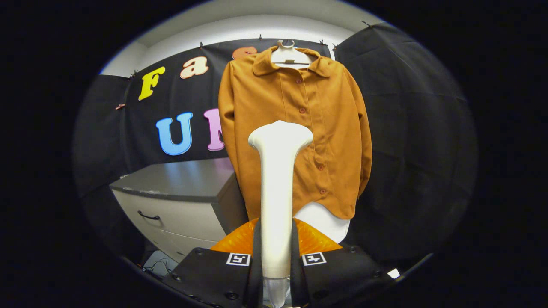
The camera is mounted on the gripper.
Question: I'd like the distance from the camera to the grey-topped drawer cabinet @ x=179, y=192.
Answer: 0.252 m

Question: depth of the ochre button-front shirt @ x=334, y=131
Answer: 0.372 m

Question: Give me the range from the camera to the white garment steamer @ x=277, y=188.
Answer: 0.128 m

Question: What is the depth value of pixel x=288, y=91?
Answer: 0.345 m

Question: I'm checking: pixel x=339, y=107 further than 0.6 m from the camera? True or false?
Answer: false

Question: Is it pixel x=306, y=75 or pixel x=366, y=213 that's farther from the camera?
Answer: pixel x=366, y=213

